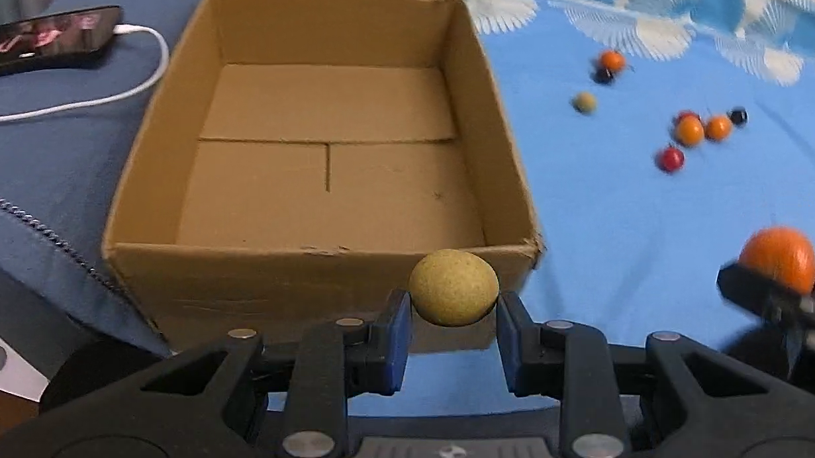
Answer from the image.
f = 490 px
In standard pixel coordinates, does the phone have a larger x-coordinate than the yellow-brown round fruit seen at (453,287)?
no
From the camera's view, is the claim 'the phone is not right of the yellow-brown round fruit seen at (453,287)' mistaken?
no
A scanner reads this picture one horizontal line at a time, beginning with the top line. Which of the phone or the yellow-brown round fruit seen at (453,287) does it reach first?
the phone
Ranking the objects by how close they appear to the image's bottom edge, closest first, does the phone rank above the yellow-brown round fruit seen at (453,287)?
no
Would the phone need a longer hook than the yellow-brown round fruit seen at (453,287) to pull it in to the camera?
yes
